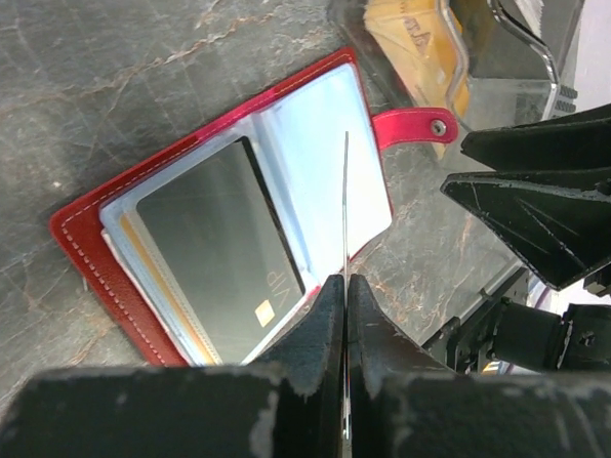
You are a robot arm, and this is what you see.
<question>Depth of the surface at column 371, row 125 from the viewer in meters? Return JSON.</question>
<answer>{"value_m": 0.232}</answer>
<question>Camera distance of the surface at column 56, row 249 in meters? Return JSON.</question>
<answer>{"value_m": 0.147}</answer>
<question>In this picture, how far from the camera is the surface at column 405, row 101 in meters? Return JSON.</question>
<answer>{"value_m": 0.271}</answer>
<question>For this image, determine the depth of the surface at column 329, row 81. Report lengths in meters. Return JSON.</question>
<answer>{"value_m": 0.207}</answer>
